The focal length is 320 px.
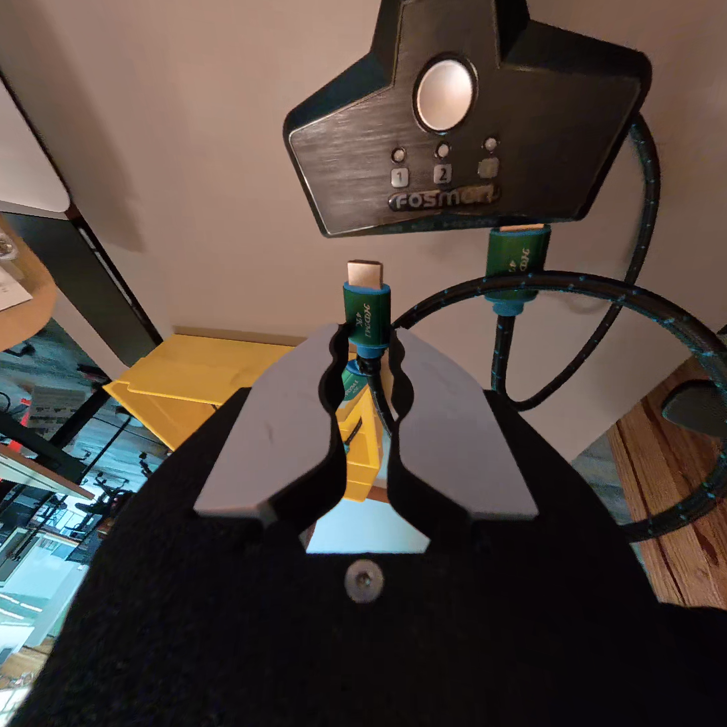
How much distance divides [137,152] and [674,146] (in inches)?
14.64

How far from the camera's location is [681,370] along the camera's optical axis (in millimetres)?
736

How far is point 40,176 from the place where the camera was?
0.29 metres

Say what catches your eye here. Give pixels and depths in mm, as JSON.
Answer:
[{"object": "green HDMI plug", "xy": [366, 314], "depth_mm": 129}, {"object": "switch", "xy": [461, 142], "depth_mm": 91}]

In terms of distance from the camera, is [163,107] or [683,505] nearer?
[683,505]

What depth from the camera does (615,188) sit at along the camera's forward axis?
0.20 metres

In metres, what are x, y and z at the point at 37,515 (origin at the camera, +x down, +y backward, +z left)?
(1.632, -3.541, 3.502)

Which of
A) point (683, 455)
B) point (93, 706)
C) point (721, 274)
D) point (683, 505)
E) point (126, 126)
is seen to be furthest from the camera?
point (683, 455)

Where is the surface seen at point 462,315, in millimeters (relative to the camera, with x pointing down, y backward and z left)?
(-45, -304, -94)

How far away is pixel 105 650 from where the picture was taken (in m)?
0.04

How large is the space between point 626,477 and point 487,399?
960mm

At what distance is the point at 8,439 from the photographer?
1574 millimetres

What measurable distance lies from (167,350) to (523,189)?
1.401 feet

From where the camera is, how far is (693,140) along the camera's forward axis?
0.583 ft

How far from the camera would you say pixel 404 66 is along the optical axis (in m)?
0.08

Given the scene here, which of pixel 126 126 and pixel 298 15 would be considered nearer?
pixel 298 15

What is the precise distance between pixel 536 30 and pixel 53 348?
112.91 inches

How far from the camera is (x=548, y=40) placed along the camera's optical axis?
0.08 m
